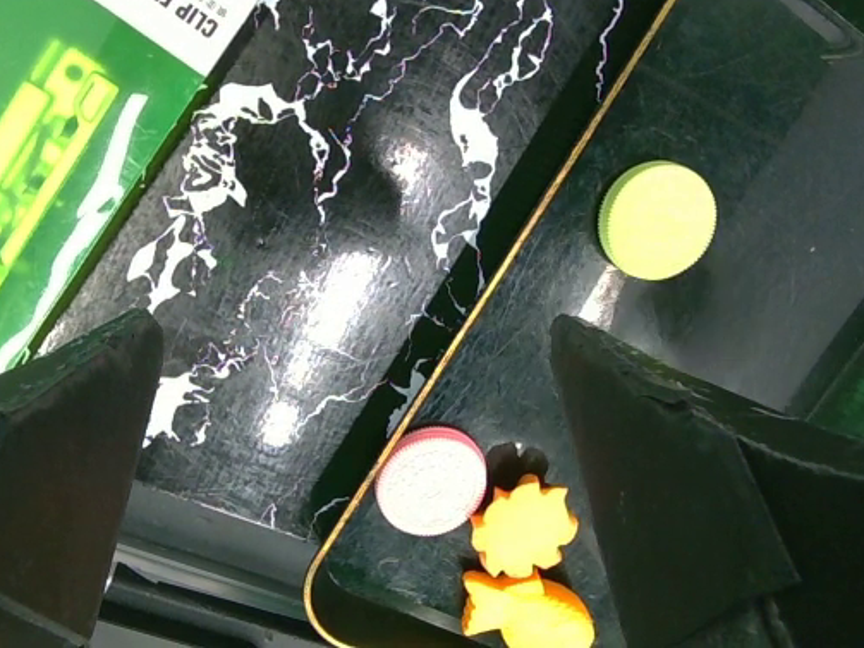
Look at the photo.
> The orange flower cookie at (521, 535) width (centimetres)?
Best guess: 4.0 centimetres.
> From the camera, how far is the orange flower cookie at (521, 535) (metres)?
It's 0.265 metres away.
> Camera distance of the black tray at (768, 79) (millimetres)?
It's about 252 millimetres away.
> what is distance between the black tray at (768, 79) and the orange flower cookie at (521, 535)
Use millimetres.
Best guess: 200 millimetres.
